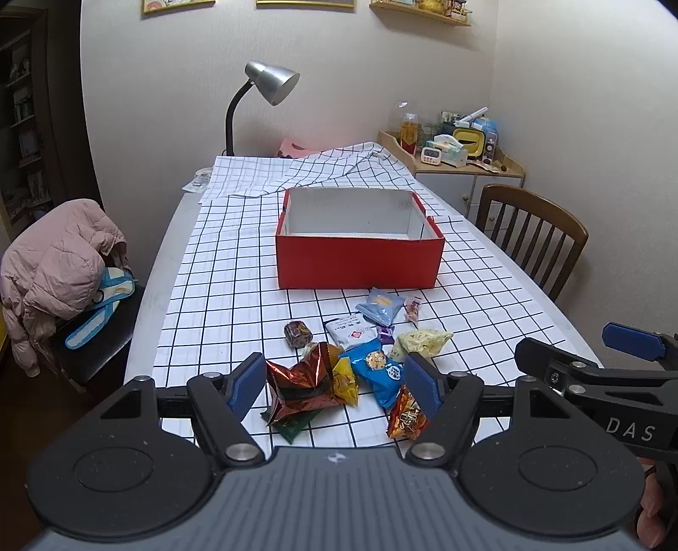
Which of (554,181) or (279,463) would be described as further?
(554,181)

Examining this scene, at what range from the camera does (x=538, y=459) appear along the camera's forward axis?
0.161 feet

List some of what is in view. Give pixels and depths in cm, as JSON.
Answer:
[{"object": "foil bag", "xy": [301, 388], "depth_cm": 32.6}, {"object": "checked-cloth counter", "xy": [220, 296], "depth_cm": 53.5}, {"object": "empty red cardboard box", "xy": [360, 254], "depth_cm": 51.6}]

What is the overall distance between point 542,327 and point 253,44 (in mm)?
1298

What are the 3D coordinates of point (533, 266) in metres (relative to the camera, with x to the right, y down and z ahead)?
(0.801, -0.067, 1.110)

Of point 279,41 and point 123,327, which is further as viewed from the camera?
point 279,41

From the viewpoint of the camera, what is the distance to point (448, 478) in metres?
0.051

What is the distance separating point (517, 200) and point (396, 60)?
0.778m

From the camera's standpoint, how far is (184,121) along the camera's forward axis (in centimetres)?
104.3

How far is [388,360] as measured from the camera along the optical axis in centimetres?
39.7

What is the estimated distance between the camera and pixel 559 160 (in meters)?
0.997

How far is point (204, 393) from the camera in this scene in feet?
0.276

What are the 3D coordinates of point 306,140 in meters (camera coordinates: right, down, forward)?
(-0.124, -0.599, 1.244)

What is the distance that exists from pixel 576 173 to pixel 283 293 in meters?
1.194

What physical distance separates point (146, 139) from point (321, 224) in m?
0.923

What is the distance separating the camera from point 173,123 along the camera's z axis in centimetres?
103.2

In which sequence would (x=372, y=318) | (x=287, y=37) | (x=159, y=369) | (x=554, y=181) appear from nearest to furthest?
(x=159, y=369) → (x=372, y=318) → (x=287, y=37) → (x=554, y=181)

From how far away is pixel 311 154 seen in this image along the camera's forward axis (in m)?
1.245
